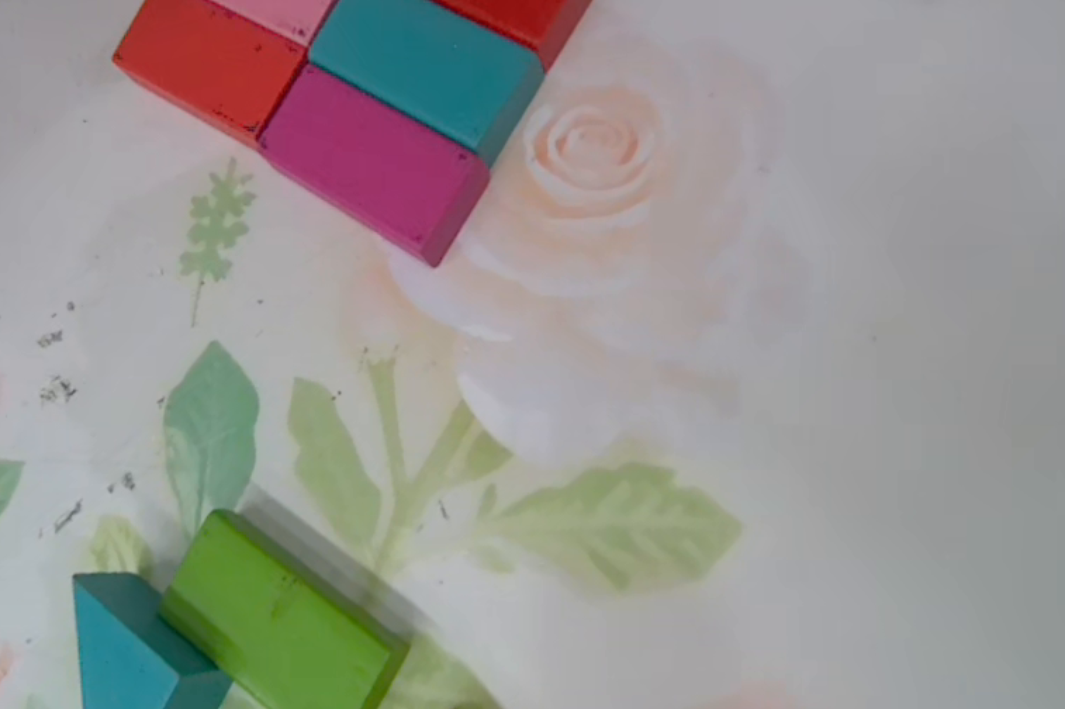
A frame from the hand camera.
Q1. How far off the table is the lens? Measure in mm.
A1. ~237 mm

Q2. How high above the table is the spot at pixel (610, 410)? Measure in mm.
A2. ~0 mm

